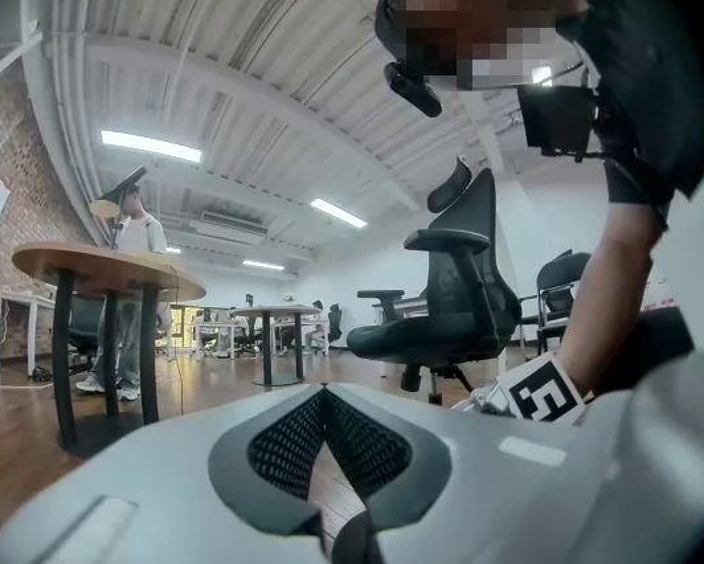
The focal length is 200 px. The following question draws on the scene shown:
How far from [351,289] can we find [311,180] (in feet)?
7.632

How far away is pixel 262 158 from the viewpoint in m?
2.279

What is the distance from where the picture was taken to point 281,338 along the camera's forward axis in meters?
3.902

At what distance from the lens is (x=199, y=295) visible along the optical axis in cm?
84.8

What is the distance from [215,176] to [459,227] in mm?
3087

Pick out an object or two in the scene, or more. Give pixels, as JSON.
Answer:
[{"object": "round table", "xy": [93, 270]}]

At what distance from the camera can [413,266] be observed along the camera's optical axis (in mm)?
3485

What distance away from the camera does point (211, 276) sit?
13.460ft

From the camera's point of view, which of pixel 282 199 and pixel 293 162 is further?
pixel 282 199

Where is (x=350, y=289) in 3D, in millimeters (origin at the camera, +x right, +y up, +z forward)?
(-41, -157, 4337)

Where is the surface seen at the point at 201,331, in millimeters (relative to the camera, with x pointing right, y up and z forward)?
(-3239, -1080, 3548)

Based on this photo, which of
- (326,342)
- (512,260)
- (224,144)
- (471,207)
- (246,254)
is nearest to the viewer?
(471,207)

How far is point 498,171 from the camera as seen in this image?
2.452 meters

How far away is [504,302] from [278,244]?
4732 millimetres

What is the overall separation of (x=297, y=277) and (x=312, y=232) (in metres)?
1.514

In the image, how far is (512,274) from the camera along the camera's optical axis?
251.3 centimetres

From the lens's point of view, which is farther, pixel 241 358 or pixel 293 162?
pixel 241 358

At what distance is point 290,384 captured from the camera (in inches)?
62.17
